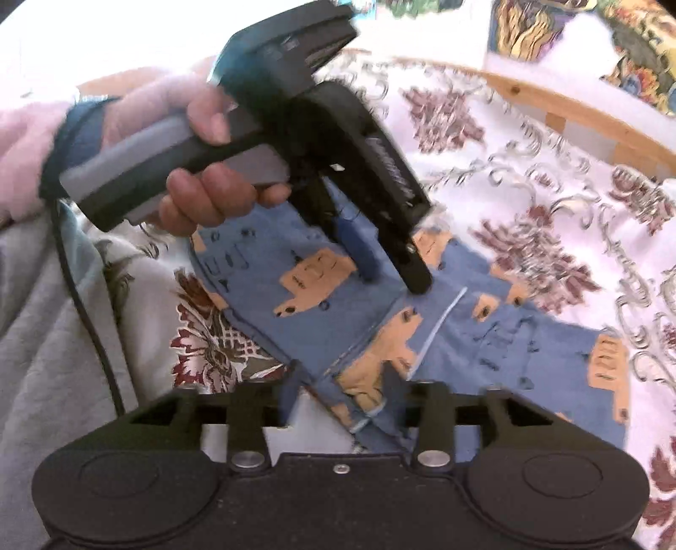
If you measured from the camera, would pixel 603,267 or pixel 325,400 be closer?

pixel 325,400

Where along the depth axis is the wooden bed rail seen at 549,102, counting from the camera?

roughly 49.3 cm

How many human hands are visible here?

There is one human hand visible.

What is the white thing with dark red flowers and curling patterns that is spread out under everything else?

A floral bedspread

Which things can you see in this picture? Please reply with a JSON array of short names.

["hand-held gripper", "person's hand", "blue and orange patterned clothing", "floral bedspread", "wooden bed rail", "black cable", "grey clothing", "colourful pictures"]

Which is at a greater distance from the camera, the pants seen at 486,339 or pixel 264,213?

pixel 264,213

